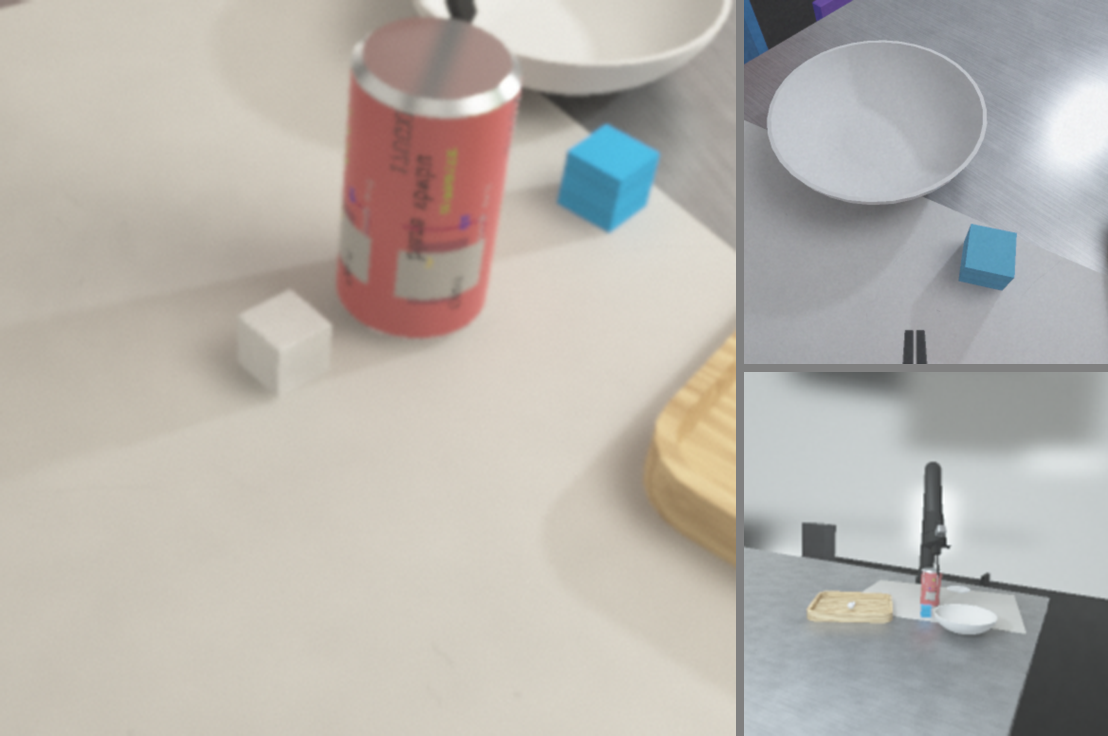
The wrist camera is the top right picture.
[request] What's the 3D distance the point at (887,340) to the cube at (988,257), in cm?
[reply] Roughly 8.5cm in a straight line.
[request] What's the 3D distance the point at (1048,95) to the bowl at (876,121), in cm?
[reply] Roughly 17.9cm in a straight line.
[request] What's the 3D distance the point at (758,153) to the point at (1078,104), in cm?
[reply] Roughly 31.0cm in a straight line.
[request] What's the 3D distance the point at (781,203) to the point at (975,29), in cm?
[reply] Roughly 30.1cm in a straight line.
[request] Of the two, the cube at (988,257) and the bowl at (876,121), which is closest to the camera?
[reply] Pretty sure it's the cube.
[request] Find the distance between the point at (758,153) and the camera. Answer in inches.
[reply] 11.4in from the camera.
